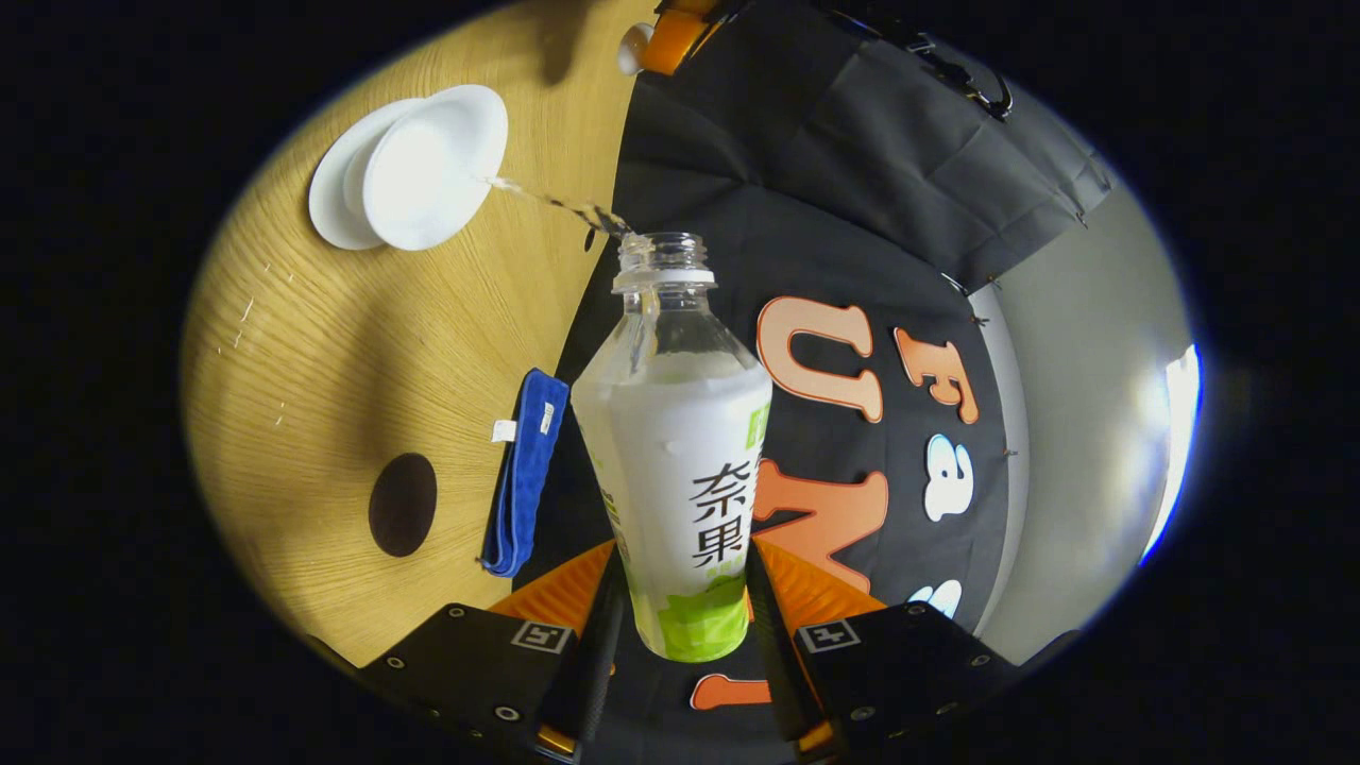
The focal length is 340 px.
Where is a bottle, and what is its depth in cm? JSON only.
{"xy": [673, 389], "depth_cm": 7.2}
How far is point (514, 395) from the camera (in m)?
0.414
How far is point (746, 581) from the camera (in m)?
0.110
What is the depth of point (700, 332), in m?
0.083
